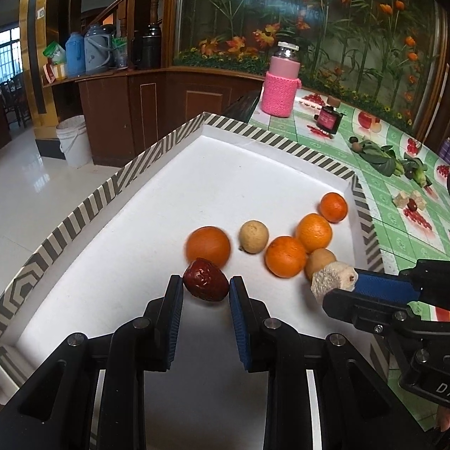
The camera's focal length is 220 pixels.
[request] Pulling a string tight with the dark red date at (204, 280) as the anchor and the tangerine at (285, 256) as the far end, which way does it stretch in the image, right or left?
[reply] right
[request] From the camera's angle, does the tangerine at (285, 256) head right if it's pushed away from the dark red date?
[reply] yes
